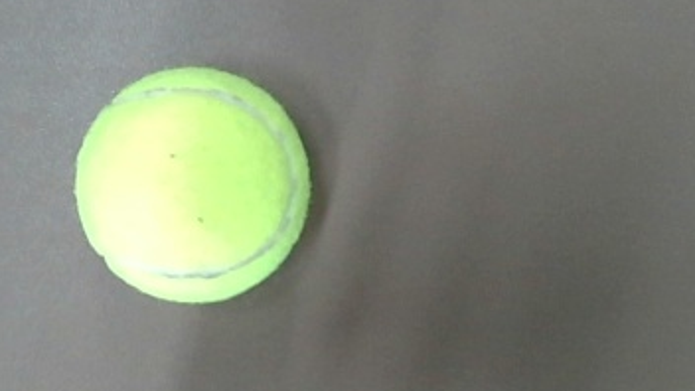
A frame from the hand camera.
Q: Confirm or deny: the ball near (192, 184) is wider than 0.09 metres. Answer yes or no.
A: No.
